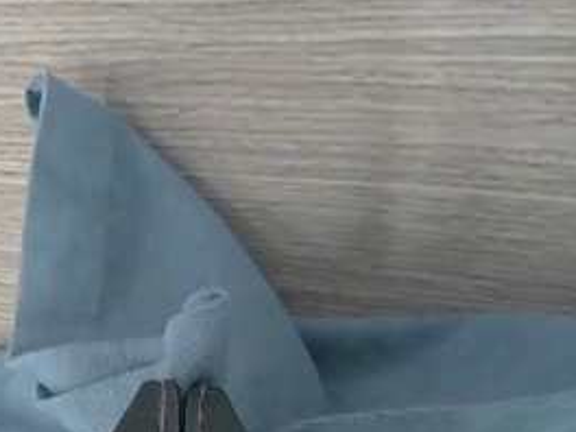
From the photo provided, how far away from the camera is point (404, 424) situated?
0.742ft

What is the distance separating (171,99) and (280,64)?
0.120 ft

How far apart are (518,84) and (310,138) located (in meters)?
0.059

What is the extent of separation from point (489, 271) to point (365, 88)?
63mm

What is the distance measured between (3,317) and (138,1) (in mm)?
115

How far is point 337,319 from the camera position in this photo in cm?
25.4

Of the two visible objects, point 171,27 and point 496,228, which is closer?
point 496,228

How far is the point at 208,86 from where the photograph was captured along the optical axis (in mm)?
269

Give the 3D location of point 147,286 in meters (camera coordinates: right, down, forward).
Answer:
(-0.042, 0.021, 0.254)

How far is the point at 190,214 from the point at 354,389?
0.231 ft

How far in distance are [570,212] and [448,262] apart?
3.4 cm

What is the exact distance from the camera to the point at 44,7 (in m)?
0.287

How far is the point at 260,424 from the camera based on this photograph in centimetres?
22.5

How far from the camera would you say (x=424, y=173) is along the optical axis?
0.821 ft

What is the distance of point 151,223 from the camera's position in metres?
0.258

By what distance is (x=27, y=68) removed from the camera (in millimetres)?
288

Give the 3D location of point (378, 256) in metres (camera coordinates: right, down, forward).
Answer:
(0.026, 0.012, 0.252)

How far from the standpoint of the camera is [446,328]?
24.3 centimetres

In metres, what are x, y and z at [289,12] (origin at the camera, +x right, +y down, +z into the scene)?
(0.000, -0.060, 0.264)
